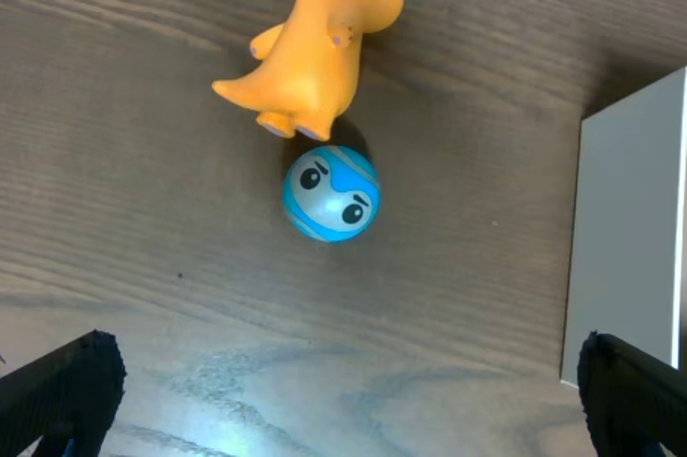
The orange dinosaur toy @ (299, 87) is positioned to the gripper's left.
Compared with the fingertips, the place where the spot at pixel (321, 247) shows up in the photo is higher.
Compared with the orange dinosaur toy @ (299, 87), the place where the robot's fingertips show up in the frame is lower.
